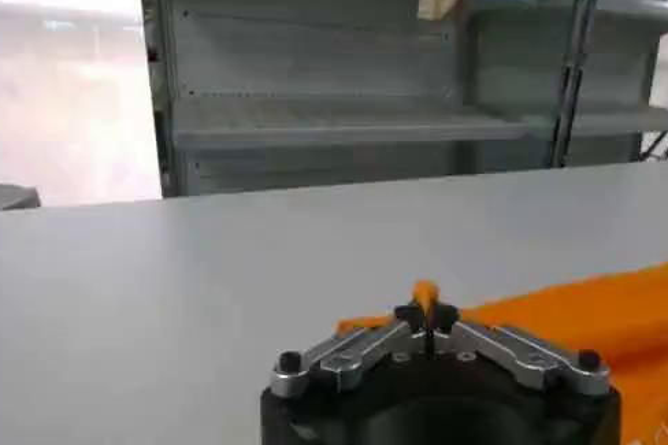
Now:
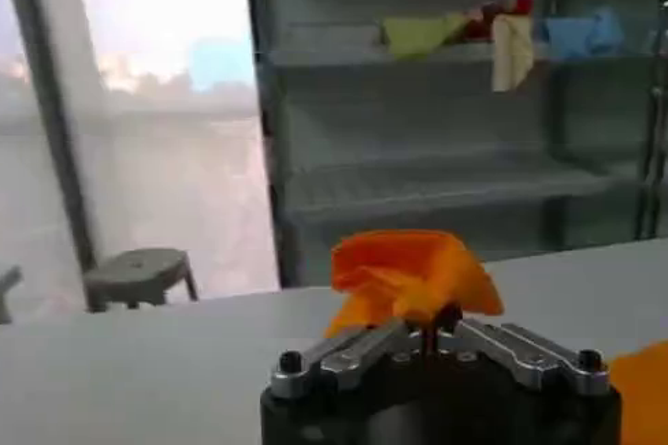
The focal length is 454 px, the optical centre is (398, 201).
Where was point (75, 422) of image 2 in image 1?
out of view
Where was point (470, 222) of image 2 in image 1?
[378, 167]
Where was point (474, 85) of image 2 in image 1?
[393, 16]
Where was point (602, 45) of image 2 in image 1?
out of view
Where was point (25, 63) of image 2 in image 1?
out of view
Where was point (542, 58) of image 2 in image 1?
out of view
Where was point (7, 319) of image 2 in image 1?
out of view
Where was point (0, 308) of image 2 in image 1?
out of view
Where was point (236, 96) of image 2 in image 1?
out of view
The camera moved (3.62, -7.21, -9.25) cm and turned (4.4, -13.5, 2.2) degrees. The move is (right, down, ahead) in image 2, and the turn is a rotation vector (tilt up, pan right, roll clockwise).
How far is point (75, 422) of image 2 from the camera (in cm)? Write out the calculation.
Same point in image 1: out of view, so can't triangulate
Depth: about 35.4 cm
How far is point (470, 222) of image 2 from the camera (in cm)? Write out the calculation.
Same point in image 1: (378, 167)
Lens distortion: small
With the camera's turn undone = (378, 167) rotated by (-4.4, 13.5, -2.2) degrees = (485, 201)
Parallax in y = 201 - 222 = -21 px
Pixels from centre = 201 - 201 = 0 px
Depth = (focal length * move down - pixels from centre * move ahead) / parallax = (454 * (-7.21) - 0 * (-9.25)) / (-21) = (-3273.34 - 0) / (-21) = -3273.34 / (-21) = 155.9 cm
